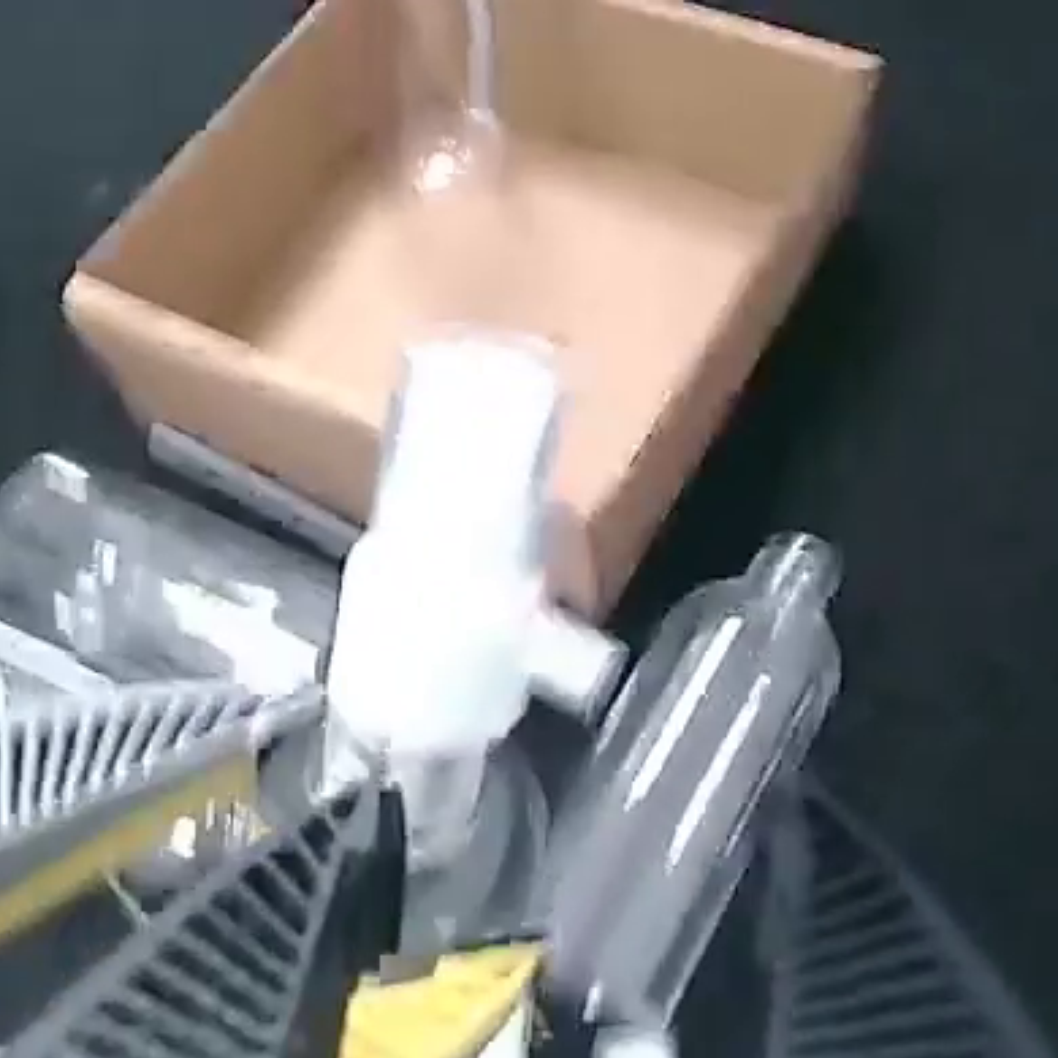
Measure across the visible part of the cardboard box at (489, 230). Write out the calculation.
True size: about 14.7 cm
Edge pixels: (223, 106), (754, 354)
Apparent size = sqrt((754 - 223)^2 + (354 - 106)^2) = 586 px
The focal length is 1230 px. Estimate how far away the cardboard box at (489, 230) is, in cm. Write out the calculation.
Depth = focal length * true size / apparent size = 1230 * 14.7 / 586 = 30.9 cm
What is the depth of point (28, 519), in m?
0.295
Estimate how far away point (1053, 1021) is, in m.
0.245
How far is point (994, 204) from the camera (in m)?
0.326
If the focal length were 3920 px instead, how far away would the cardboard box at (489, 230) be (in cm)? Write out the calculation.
Depth = focal length * true size / apparent size = 3920 * 14.7 / 586 = 98.3 cm
